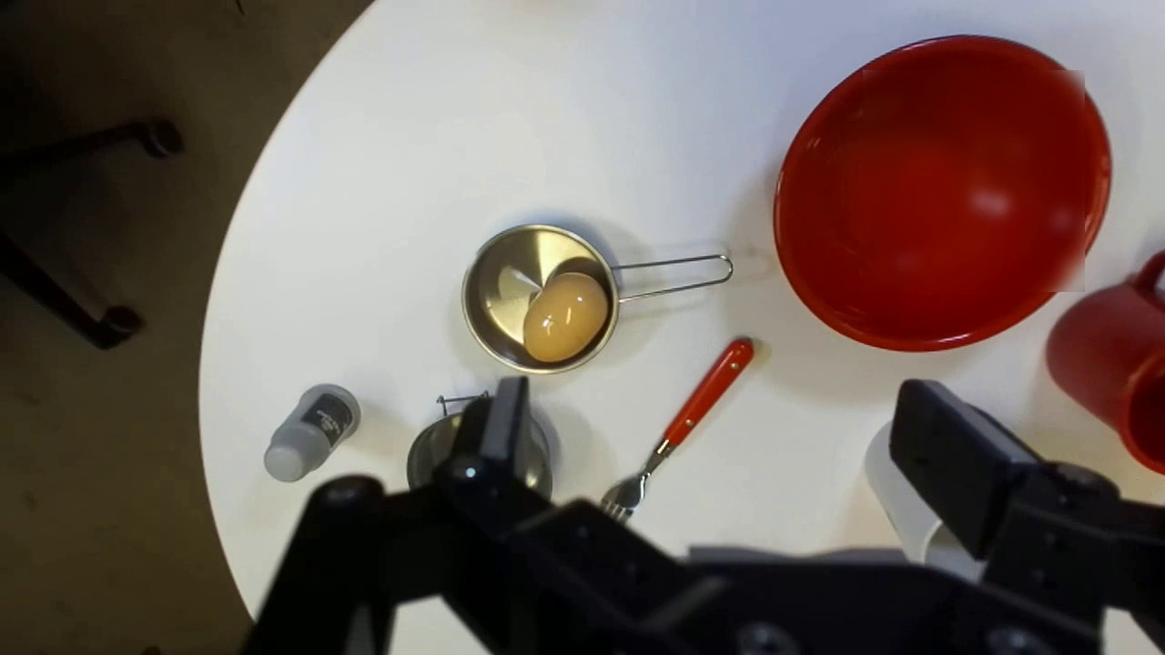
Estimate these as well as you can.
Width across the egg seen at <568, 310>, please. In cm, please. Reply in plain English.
It measures about 4.3 cm.

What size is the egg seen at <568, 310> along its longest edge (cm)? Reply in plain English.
around 6.1 cm

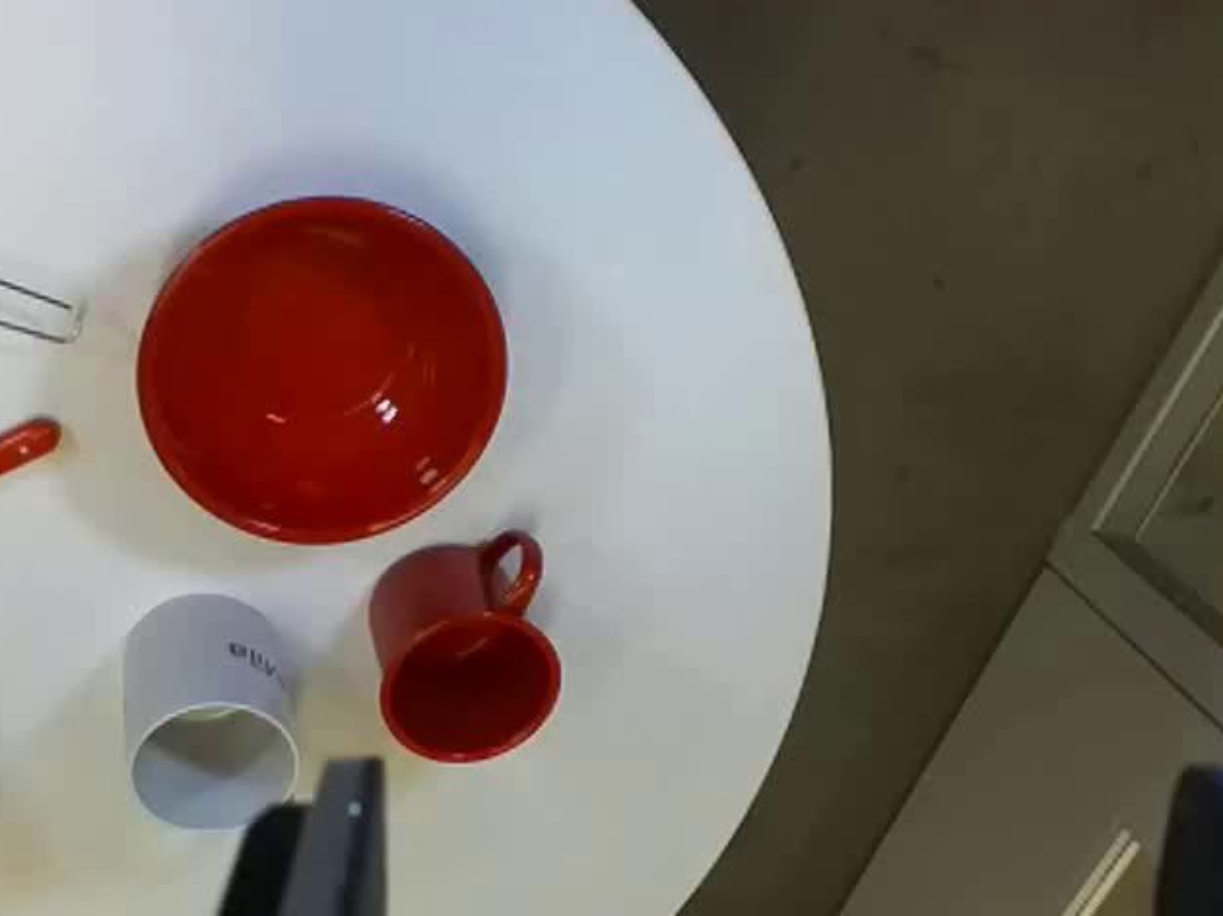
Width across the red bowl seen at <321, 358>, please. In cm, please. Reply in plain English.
It measures about 16.0 cm.

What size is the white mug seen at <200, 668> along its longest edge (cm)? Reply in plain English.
around 11.9 cm

